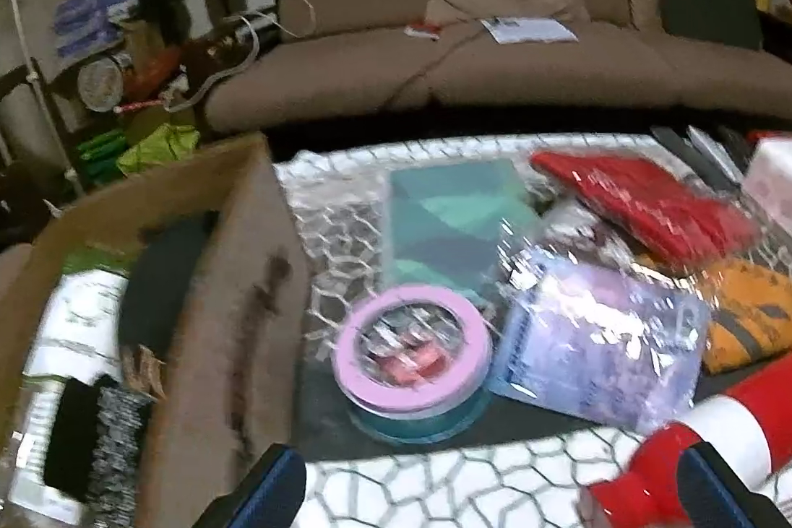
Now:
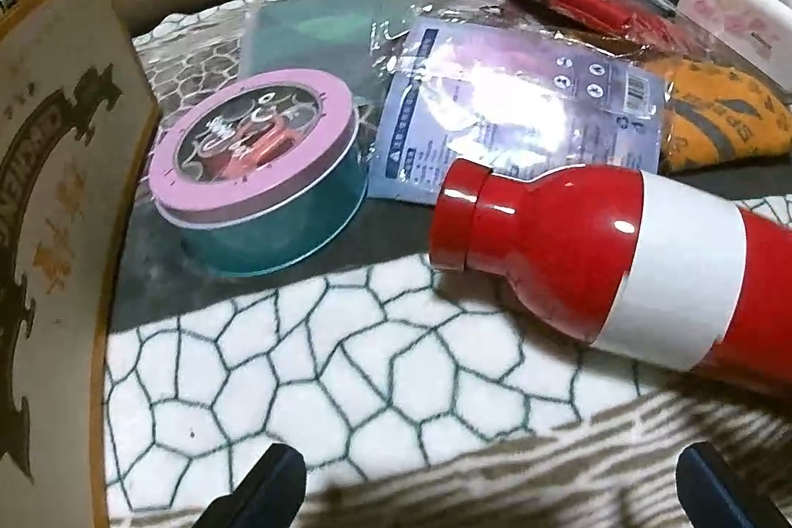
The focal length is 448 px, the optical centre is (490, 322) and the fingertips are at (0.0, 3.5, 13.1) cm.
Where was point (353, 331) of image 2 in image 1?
[480, 490]
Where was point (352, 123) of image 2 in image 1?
[486, 350]
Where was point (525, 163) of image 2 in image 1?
[602, 383]
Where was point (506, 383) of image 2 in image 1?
out of view
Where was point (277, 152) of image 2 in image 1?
[435, 368]
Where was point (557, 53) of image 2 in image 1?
[631, 288]
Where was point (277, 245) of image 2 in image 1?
[432, 429]
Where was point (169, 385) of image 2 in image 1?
[347, 508]
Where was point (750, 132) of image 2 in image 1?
[778, 334]
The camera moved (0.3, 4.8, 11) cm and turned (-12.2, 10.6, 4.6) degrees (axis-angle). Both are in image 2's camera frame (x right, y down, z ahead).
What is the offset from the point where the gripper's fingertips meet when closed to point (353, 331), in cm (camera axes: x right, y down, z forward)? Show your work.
Same point in image 1: (480, 490)
Lens distortion: too large to triangulate
Estimated depth ≈ 18.0 cm
Right of the camera ≈ -5.7 cm
Down from the camera ≈ 0.4 cm
Offset = (right, down, depth) - fingertips = (-5.7, 0.4, 18.0) - (0.0, 3.5, 13.1) = (-5.7, -3.1, 4.9) cm
Between the fingers? no
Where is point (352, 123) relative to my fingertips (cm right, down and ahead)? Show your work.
Same point in image 1: (486, 350)
Lens distortion: too large to triangulate
Estimated depth ≈ 17.8 cm
Right of the camera ≈ -6.1 cm
Down from the camera ≈ -8.8 cm
Offset = (right, down, depth) - fingertips = (-6.1, -8.8, 17.8) - (0.0, 3.5, 13.1) = (-6.1, -12.3, 4.7) cm
Between the fingers? no
